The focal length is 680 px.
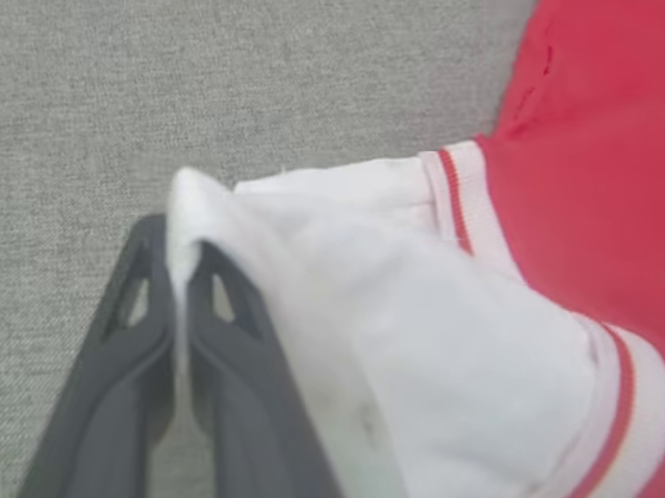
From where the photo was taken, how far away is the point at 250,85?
0.22 metres

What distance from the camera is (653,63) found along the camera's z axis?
25.2 centimetres

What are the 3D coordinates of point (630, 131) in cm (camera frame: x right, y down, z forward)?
(9.3, -3.8, 22.6)

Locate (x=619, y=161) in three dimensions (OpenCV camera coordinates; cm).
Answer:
(8.6, -2.7, 21.9)

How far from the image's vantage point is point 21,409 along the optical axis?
0.15 meters

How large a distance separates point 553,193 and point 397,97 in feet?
0.18

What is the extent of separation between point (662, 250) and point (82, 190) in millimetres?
163

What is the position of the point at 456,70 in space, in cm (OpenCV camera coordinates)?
(4.2, -6.2, 23.8)

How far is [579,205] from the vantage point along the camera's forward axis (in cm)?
20.7

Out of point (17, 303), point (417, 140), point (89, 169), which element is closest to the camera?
point (17, 303)

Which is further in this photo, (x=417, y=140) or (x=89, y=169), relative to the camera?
(x=417, y=140)

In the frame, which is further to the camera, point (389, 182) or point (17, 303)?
point (389, 182)

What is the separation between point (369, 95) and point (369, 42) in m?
0.03

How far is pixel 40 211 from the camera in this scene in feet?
0.58

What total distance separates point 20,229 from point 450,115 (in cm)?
13.8

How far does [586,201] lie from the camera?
20.9 cm

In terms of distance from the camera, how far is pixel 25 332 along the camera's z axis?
0.16 meters

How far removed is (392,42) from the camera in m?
0.24

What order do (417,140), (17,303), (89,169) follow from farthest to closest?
(417,140), (89,169), (17,303)

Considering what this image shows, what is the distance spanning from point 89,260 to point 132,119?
0.164 ft

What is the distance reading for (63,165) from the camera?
187mm

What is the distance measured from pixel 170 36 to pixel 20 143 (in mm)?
66
